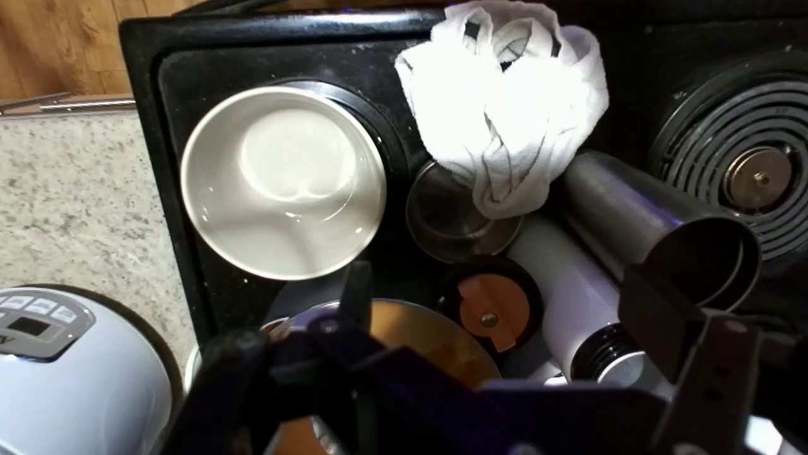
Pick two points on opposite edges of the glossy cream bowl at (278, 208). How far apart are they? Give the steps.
Physical size: about 15.4 cm
Edge pixels: (180, 183), (385, 183)
Size in the image = 385 - 180 = 205 px
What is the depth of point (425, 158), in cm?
44.4
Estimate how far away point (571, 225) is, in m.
0.419
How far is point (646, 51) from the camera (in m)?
0.423
